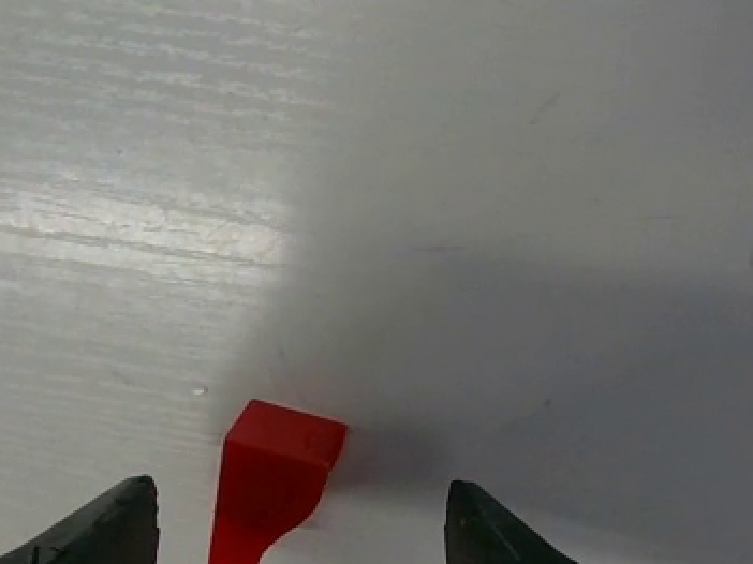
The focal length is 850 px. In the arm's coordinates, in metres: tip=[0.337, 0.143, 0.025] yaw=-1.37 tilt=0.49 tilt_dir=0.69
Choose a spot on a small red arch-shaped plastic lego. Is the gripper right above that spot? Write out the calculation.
Small red arch-shaped plastic lego: at (279, 453)
Where the gripper would land: (297, 499)
Offset right in the picture ≈ -0.003 m
Offset up in the picture ≈ 0.009 m
Picture right, in the arm's axes = (cos(yaw), sin(yaw)) = (cos(-1.37), sin(-1.37)) = (0.199, -0.980)
Picture up, in the arm's axes = (-sin(yaw), cos(yaw)) = (0.980, 0.199)
Move = offset right × picture right + offset up × picture up = -0.003 × (0.199, -0.980) + 0.009 × (0.980, 0.199) = (0.008, 0.005) m
Goal = tip + move = (0.337, 0.143) + (0.008, 0.005) = (0.345, 0.148) m
Distance to move = √(0.008² + 0.005²) = 0.009 m
Lined up (within 0.02 m)? 0.009 < 0.02, so yes
